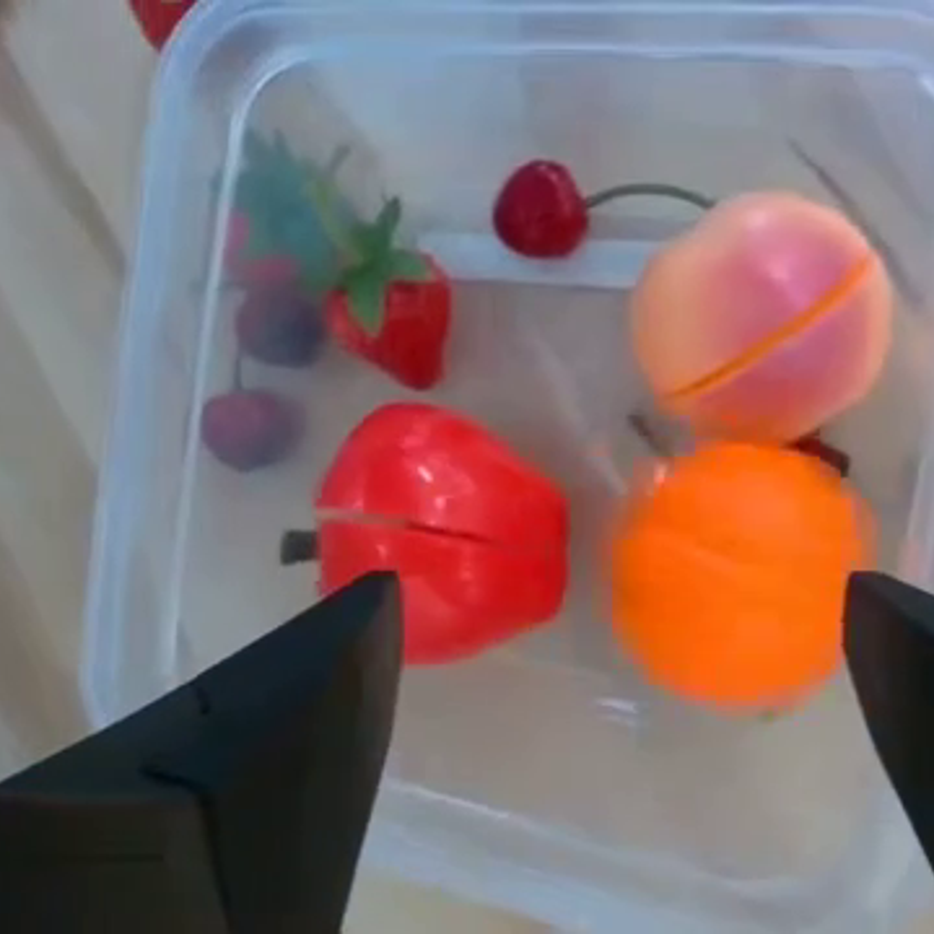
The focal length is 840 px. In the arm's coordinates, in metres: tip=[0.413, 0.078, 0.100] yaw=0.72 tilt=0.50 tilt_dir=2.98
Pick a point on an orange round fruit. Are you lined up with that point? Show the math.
Orange round fruit: at (745, 535)
Where the gripper would land: (723, 565)
Offset right in the image ≈ 0.005 m
Offset up in the image ≈ 0.007 m
Image right, in the arm's axes = (cos(yaw), sin(yaw)) = (cos(0.72), sin(0.72)) = (0.752, 0.659)
Image up, in the arm's axes = (-sin(yaw), cos(yaw)) = (-0.659, 0.752)
Move = offset right × image right + offset up × image up = 0.005 × (0.752, 0.659) + 0.007 × (-0.659, 0.752) = (-0.001, 0.009) m
Target = tip + move = (0.413, 0.078) + (-0.001, 0.009) = (0.412, 0.087) m
Length of the move = √((-0.001)² + 0.009²) = 0.009 m
Lined up (within 0.02 m)? 0.009 < 0.02, so yes
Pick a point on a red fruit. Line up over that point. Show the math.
Red fruit: at (250, 426)
Where the gripper would land: (723, 565)
Offset right in the image ≈ -0.135 m
Offset up in the image ≈ 0.032 m
Image right, in the arm's axes = (cos(yaw), sin(yaw)) = (cos(0.72), sin(0.72)) = (0.752, 0.659)
Image up, in the arm's axes = (-sin(yaw), cos(yaw)) = (-0.659, 0.752)
Move = offset right × image right + offset up × image up = -0.135 × (0.752, 0.659) + 0.032 × (-0.659, 0.752) = (-0.123, -0.065) m
Target = tip + move = (0.413, 0.078) + (-0.123, -0.065) = (0.290, 0.013) m
Length of the move = √((-0.123)² + (-0.065)²) = 0.139 m
Lined up to begin with (within 0.02 m)? 0.139 ≥ 0.02, so no
